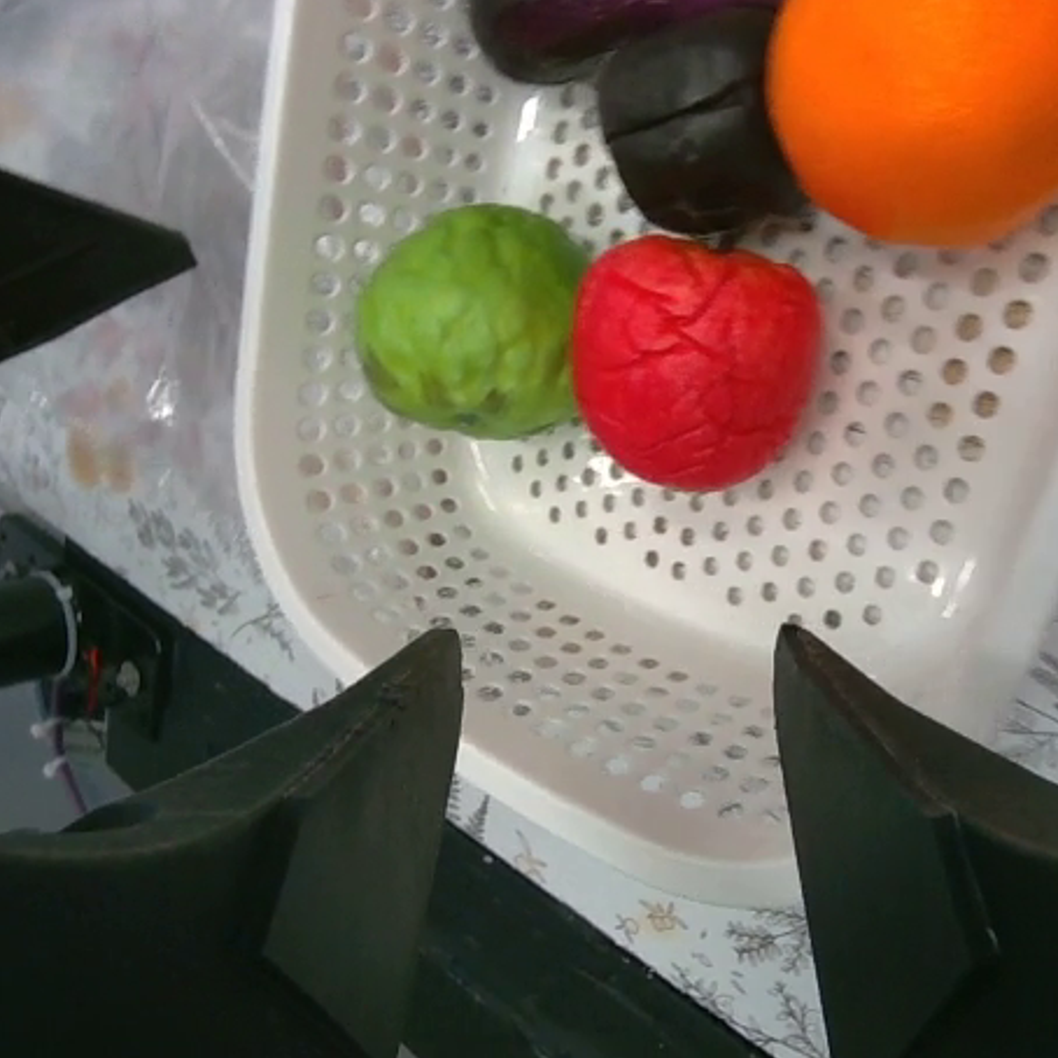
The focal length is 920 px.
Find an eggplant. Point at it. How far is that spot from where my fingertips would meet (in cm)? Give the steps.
Where the fingertips would meet: pixel (616, 647), depth ≈ 14.9 cm
Eggplant: pixel (683, 117), depth ≈ 22.3 cm
Forward = object depth - fingertip depth = 22.3 - 14.9 = 7.4 cm
Right of the fingertips ≈ 1.6 cm
Down from the fingertips ≈ -12.0 cm
Total distance = √(forward² + right² + down²) = √(7.4² + 1.6² + (-12.0)²) = 14.2 cm
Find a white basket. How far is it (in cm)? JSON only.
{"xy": [616, 607], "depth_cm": 30.9}
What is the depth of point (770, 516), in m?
0.277
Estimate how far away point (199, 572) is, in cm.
46.8
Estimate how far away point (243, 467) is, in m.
0.287
